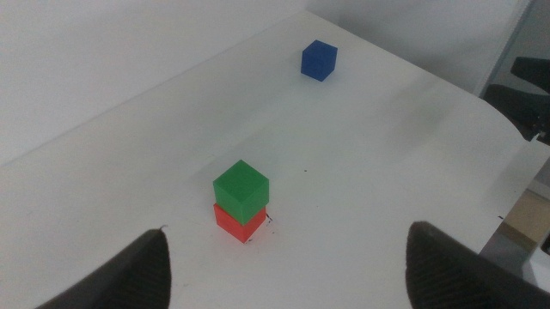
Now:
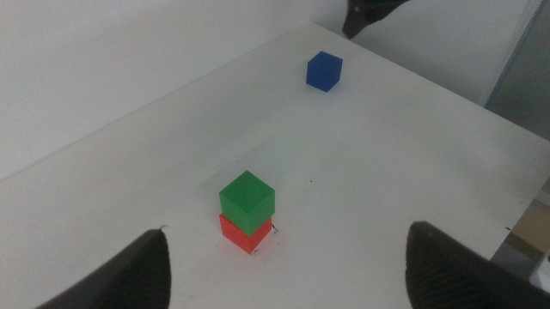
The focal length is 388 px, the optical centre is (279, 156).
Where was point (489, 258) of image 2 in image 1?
[482, 249]
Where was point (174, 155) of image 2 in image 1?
[167, 145]
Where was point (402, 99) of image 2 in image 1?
[397, 88]
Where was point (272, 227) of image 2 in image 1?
[267, 217]
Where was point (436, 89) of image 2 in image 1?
[432, 79]
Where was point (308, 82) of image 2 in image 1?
[302, 72]
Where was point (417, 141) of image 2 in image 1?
[411, 130]
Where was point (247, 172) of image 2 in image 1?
[241, 161]
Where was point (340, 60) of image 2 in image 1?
[335, 49]
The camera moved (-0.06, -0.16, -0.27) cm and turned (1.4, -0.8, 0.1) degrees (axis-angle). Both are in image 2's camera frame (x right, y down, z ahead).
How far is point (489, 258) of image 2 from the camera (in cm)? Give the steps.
Match in image 1: (482, 249)
Lens distortion: small
With the camera's turn undone = (482, 249) rotated by (-1.4, 0.8, -0.1) degrees = (490, 259)
Disparity in x = 490 - 489 = 1 px, too small to triangulate
Estimated depth ≈ 51.9 cm
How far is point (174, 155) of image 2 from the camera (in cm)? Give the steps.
Match in image 1: (167, 145)
Lens distortion: small
With the camera's turn undone = (167, 145) rotated by (-1.4, 0.8, -0.1) degrees = (173, 155)
Disparity in x = 173 - 174 = -1 px, too small to triangulate
Estimated depth ≈ 65.3 cm
